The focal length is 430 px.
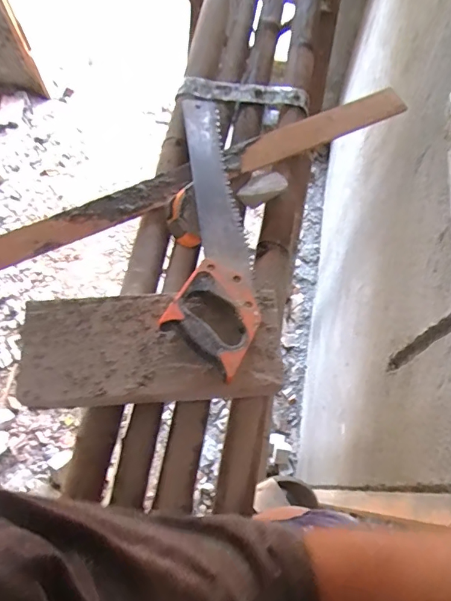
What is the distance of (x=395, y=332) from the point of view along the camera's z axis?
3.287 feet

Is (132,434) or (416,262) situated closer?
(132,434)

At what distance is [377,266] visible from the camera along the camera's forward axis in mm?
1240

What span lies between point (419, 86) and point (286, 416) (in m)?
1.663

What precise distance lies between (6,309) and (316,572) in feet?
8.737

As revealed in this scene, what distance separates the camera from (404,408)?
0.871 meters

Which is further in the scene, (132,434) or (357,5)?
(357,5)

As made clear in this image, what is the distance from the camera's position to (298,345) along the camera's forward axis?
2.349 meters

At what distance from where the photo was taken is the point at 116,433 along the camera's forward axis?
2.028 ft

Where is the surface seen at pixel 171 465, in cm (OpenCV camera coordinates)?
(-7.4, 22.5, 59.8)

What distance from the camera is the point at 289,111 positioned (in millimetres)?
808

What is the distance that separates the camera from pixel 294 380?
230.2cm

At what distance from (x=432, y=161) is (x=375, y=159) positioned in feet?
1.909

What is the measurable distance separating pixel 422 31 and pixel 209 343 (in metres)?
1.117

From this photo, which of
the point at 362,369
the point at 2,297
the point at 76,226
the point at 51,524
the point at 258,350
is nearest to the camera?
the point at 51,524

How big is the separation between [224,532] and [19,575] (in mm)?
118

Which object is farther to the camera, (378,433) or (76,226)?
(378,433)

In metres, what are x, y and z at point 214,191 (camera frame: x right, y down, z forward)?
(-0.017, -0.171, 0.682)

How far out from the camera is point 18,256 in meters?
0.690

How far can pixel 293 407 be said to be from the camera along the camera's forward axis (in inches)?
89.13

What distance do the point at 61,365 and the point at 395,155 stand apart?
1.090 meters

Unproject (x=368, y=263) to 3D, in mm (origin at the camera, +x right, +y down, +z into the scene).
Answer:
(443, -116, 1335)

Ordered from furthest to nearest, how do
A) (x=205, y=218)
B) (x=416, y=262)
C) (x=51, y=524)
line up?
(x=416, y=262) > (x=205, y=218) > (x=51, y=524)
